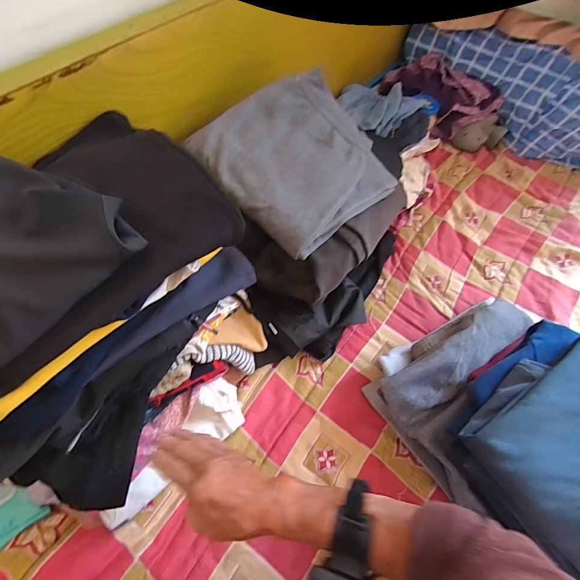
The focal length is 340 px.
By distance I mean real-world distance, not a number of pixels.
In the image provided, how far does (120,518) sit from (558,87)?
1110 mm

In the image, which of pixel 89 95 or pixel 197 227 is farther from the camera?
pixel 89 95

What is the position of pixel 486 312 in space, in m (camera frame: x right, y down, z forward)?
(0.302, 0.036, 0.527)

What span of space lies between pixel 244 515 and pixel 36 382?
23.0cm

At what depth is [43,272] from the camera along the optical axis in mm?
270

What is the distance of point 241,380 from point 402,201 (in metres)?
0.439

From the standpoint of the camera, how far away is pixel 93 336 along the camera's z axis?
0.330 meters

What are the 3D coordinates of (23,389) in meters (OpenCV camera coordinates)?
(-0.240, 0.090, 0.309)

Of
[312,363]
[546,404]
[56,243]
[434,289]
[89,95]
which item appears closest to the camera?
[56,243]

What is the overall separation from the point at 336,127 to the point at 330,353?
36.4cm

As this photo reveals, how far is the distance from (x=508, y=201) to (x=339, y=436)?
65.2 cm

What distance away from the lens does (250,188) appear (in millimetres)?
473

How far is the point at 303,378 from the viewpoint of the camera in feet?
1.921

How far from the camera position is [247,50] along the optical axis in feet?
1.781

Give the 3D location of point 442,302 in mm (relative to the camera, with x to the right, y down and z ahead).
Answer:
(295, 25, 661)

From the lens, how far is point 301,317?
566 millimetres

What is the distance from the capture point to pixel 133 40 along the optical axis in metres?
0.420

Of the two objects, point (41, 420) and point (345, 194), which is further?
point (345, 194)

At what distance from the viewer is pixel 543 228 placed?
0.739m

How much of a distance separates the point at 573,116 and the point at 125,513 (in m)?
1.100

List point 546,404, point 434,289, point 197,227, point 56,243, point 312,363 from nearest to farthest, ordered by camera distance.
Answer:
point 56,243 → point 197,227 → point 546,404 → point 312,363 → point 434,289

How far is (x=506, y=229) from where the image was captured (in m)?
0.729

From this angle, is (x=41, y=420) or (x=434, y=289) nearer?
(x=41, y=420)
